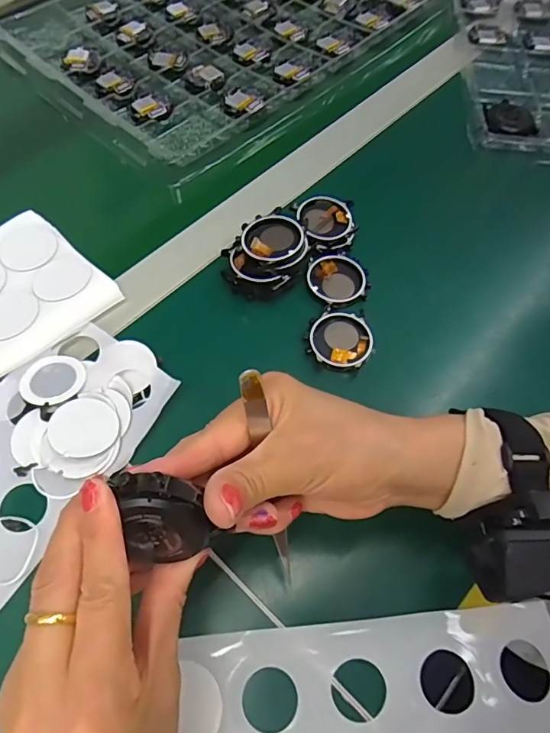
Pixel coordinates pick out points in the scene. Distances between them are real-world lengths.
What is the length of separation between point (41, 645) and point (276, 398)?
125 millimetres

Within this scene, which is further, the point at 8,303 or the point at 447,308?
the point at 447,308

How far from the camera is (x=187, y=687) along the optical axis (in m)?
0.252

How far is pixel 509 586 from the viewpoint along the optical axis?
0.213m

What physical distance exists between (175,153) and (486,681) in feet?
1.482

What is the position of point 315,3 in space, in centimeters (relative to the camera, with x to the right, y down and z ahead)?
(4.6, -42.0, 57.0)

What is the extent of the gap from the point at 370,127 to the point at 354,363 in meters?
0.259

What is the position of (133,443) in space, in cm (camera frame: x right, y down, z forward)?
(-8.9, 4.8, 31.1)

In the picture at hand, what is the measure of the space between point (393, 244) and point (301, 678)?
587mm

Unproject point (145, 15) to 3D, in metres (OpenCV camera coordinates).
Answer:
(-0.146, -0.396, 0.557)

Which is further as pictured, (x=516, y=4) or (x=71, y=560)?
(x=516, y=4)

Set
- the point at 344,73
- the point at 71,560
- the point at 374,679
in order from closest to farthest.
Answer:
the point at 71,560 → the point at 374,679 → the point at 344,73

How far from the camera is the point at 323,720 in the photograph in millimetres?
252

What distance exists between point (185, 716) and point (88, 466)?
0.143 metres

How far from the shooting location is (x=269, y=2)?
574 mm

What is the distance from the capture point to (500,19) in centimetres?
55.2

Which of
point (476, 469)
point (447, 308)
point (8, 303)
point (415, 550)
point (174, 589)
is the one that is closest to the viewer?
point (174, 589)

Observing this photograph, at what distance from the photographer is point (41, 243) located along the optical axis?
0.388 metres

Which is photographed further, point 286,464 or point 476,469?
point 476,469

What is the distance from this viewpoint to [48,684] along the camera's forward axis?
0.514ft

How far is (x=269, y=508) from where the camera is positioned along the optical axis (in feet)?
0.698

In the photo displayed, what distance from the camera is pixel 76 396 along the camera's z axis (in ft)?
1.048

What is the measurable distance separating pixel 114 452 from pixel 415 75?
487 millimetres
